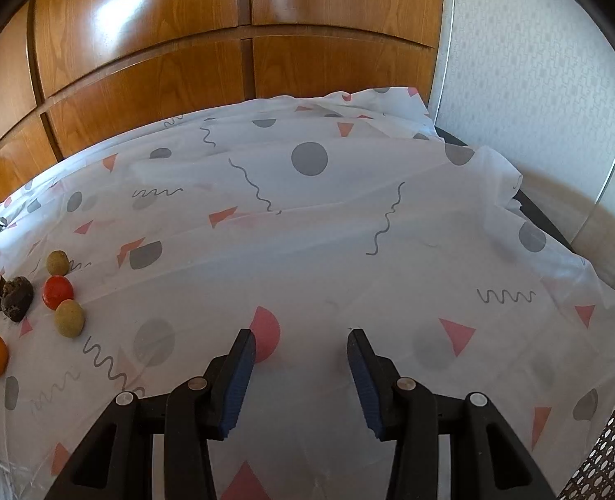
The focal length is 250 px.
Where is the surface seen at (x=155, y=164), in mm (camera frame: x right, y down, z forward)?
(-180, -105, 250)

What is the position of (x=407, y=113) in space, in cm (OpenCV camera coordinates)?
(15.6, -21.5, 33.5)

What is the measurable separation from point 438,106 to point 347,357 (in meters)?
0.564

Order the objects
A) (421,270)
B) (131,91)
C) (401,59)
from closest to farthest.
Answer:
1. (421,270)
2. (131,91)
3. (401,59)

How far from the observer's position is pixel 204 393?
0.221 ft

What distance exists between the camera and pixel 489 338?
128mm

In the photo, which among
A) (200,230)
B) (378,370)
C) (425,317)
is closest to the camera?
(378,370)

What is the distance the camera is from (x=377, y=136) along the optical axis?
0.303 metres

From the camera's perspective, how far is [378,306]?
14.5 centimetres

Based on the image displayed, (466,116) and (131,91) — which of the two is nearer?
(131,91)

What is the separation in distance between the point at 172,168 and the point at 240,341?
23.0cm

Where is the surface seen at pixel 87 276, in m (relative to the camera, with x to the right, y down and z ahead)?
(-0.183, 0.018, 0.151)

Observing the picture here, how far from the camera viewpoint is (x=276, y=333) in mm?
132

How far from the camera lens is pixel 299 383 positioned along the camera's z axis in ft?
0.368

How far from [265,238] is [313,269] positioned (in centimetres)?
4.4

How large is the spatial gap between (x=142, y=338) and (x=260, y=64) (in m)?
0.417

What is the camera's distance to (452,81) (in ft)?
1.249

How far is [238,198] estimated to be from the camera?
21.9 centimetres

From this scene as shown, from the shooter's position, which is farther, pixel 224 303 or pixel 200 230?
pixel 200 230

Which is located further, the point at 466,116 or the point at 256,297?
the point at 466,116

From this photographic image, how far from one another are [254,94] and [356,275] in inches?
14.70

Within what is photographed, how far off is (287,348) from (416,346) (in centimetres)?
7.3

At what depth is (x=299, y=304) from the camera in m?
0.145
